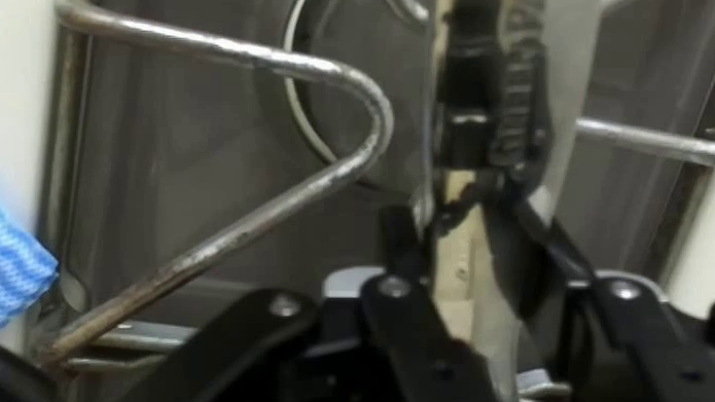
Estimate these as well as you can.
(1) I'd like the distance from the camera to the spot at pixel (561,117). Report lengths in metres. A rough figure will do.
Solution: 0.15
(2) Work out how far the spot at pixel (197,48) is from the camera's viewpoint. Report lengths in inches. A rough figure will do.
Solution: 8
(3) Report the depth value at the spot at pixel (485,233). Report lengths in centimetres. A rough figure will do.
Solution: 16
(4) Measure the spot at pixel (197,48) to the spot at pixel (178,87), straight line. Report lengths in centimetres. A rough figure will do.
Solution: 4
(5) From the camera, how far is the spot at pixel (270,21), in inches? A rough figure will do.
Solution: 9
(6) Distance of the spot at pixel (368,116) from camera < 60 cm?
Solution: yep
